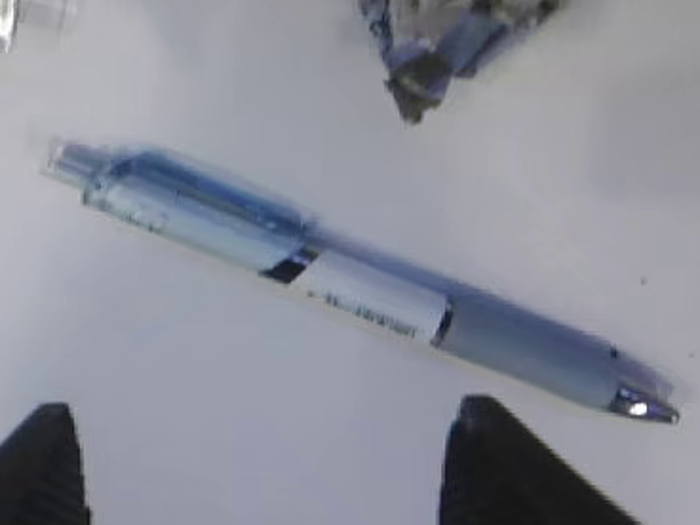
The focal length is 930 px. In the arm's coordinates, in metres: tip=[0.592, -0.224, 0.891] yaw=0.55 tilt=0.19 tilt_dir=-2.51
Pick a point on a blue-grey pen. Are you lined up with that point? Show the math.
Blue-grey pen: at (149, 189)
Where the gripper would land: (329, 168)
Error right in the picture ≈ -0.038 m
Error up in the picture ≈ -0.005 m
Picture right, in the arm's axes = (cos(yaw), sin(yaw)) = (cos(0.55), sin(0.55)) = (0.853, 0.523)
Picture up, in the arm's axes = (-sin(yaw), cos(yaw)) = (-0.523, 0.853)
Move = error right · picture right + error up · picture up = -0.038 · (0.853, 0.523) + (-0.005) · (-0.523, 0.853) = (-0.030, -0.024) m
Target = tip + move = (0.592, -0.224) + (-0.030, -0.024) = (0.562, -0.248) m
Length of the move = √((-0.030)² + (-0.024)²) = 0.038 m
Lined up (within 0.02 m)? 0.038 ≥ 0.02, so no
